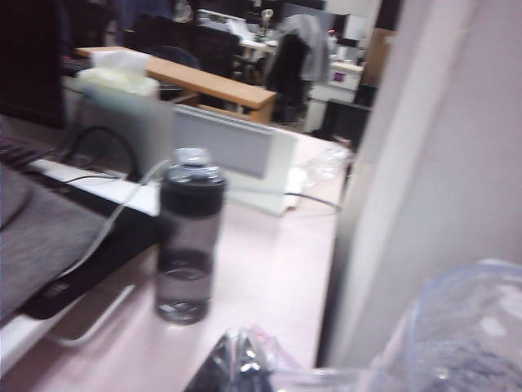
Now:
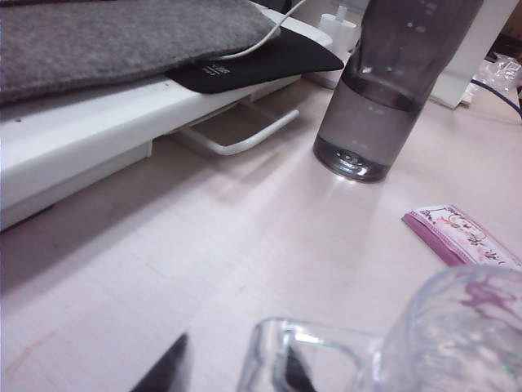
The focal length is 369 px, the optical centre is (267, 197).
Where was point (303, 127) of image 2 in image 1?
[146, 283]
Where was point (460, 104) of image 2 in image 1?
[288, 209]
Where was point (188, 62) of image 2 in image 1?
[32, 296]
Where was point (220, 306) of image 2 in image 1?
out of view
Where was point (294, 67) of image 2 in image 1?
[123, 256]
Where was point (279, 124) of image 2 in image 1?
[113, 307]
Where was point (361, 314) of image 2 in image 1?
out of view
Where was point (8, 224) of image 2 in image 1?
out of view
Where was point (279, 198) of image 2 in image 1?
[119, 364]
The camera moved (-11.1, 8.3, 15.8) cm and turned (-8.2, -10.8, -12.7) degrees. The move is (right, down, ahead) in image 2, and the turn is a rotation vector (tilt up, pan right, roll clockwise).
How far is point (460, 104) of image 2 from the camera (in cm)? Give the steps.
In image 1: (288, 209)
Lens distortion: small
Corrected for the turn = (288, 209) rotated by (8.2, 10.8, 12.7) degrees = (362, 168)
Disparity in x = 362 - 460 = -98 px
Pixels from centre = 362 - 267 = 95 px
Depth = (focal length * move right - pixels from centre * move ahead) / disparity = (369 * (-11.1) - 95 * 15.8) / (-98) = (-4095.9 - 1501) / (-98) = -5596.9 / (-98) = 57.1 cm
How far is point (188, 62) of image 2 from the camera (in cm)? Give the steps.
In image 1: (32, 296)
Lens distortion: small
Corrected for the turn = (32, 296) rotated by (8.2, 10.8, 12.7) degrees = (115, 194)
Disparity in y = 194 - 62 = 132 px
Pixels from centre = 194 - 197 = -3 px
Depth = (focal length * move down - pixels from centre * move ahead) / disparity = (369 * 8.3 - (-3) * 15.8) / 132 = (3062.7 - (-47.4)) / 132 = 3110.1 / 132 = 23.6 cm
